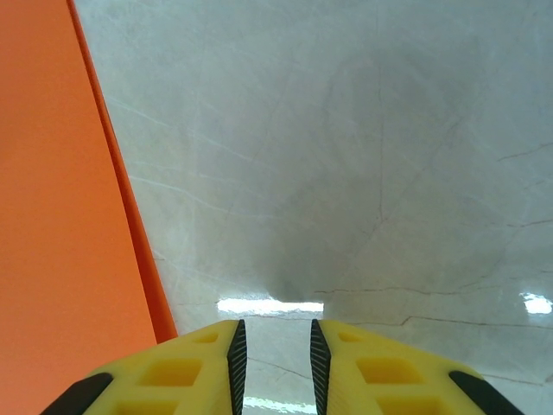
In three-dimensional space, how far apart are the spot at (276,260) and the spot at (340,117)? 4.4 centimeters
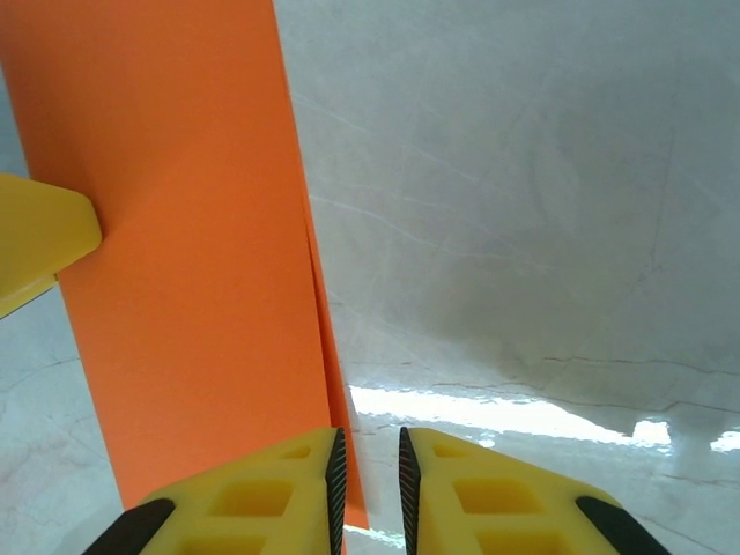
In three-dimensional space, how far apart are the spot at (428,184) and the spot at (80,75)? 10.9 centimeters
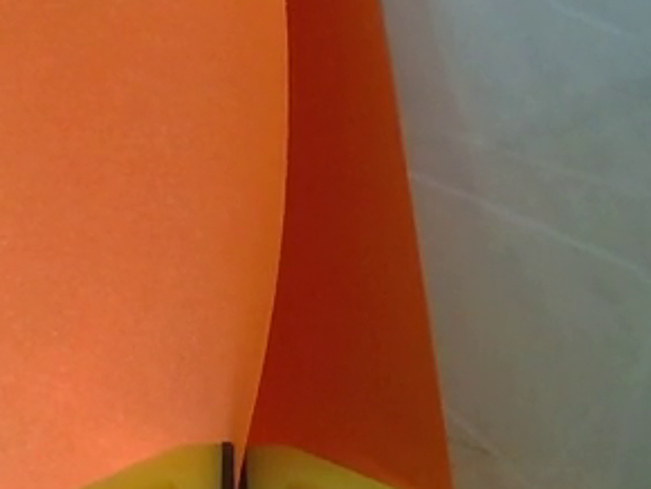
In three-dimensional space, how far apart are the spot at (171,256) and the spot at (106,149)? 1.4 centimeters
